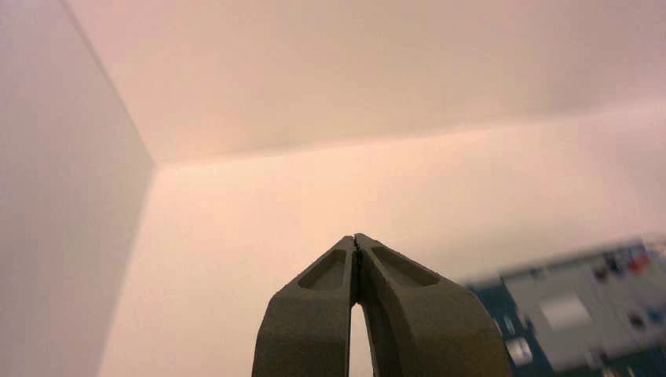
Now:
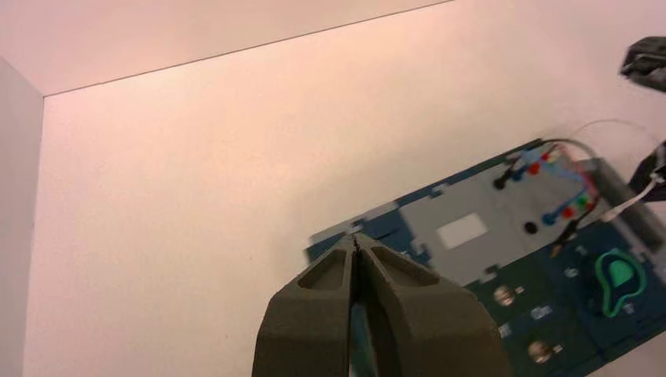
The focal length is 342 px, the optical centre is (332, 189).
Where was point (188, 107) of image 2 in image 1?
[261, 178]
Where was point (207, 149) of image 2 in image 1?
[273, 216]
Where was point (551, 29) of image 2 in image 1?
[595, 139]
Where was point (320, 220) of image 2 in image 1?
hidden
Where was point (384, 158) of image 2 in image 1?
[433, 242]
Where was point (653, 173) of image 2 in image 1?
moved
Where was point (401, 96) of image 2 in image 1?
[451, 187]
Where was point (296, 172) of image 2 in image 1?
hidden
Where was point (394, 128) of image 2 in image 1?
[444, 215]
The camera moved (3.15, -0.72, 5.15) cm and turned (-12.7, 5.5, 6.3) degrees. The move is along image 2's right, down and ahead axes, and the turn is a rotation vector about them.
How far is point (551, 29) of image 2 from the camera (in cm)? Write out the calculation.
Match in image 1: (595, 139)
Lens distortion: small
Corrected for the turn = (595, 139) rotated by (12.7, -5.5, -6.3) degrees = (550, 36)
Parallax in y = 36 − 29 = 7 px, too small to triangulate
Estimated depth ≈ 59.5 cm
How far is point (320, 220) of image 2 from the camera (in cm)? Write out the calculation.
Match in image 1: hidden, so can't triangulate
Estimated depth ≈ 45.4 cm
